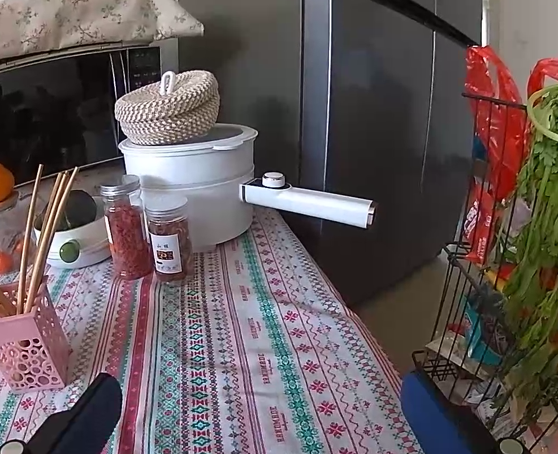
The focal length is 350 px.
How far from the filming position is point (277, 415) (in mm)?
280

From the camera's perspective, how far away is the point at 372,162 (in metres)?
0.737

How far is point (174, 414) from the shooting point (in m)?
0.274

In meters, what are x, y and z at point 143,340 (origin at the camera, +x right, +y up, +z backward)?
(-0.157, -0.129, -0.368)

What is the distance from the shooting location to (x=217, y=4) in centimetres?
75.6

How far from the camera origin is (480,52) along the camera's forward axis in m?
0.294

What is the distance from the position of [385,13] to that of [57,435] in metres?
0.805

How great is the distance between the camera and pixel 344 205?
0.497 metres

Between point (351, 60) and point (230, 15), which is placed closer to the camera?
point (351, 60)

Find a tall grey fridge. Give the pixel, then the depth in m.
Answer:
[353, 93], 0.629 m

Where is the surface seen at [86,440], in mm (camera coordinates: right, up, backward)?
(-53, -57, -71)

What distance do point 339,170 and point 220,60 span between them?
428mm

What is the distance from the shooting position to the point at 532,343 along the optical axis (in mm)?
179

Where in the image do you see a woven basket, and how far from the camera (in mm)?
(168, 107), 453 mm

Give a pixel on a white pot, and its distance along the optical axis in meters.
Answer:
(194,183), 0.502 meters

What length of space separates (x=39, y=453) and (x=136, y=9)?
2.496ft

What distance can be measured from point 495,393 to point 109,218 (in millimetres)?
531

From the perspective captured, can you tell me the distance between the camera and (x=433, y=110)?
33.87 inches

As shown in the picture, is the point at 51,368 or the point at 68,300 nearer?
the point at 51,368

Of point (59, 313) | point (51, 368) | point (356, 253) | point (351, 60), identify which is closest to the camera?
point (51, 368)
